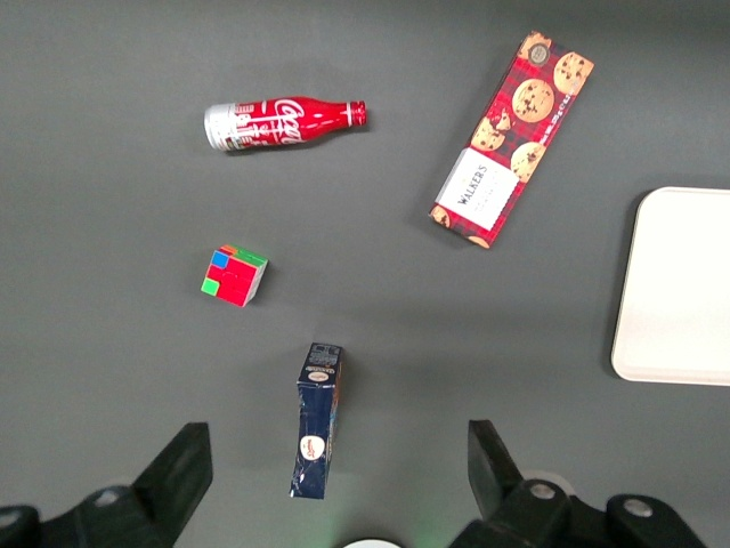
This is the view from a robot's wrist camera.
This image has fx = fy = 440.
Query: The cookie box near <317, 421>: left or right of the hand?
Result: left
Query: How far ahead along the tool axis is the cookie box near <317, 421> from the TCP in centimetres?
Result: 26.4 cm
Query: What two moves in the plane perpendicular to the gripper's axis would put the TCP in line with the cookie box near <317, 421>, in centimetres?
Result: left by 3.7 cm, then down by 13.6 cm
